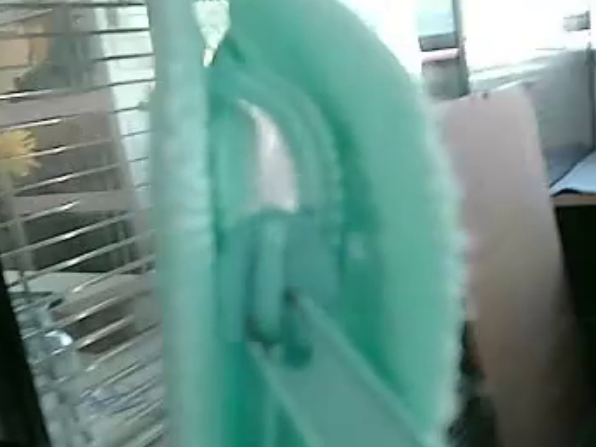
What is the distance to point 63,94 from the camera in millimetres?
715

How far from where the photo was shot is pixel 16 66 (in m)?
0.676

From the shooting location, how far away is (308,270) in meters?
0.115

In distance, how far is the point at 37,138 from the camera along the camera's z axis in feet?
2.274

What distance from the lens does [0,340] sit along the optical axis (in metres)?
0.619
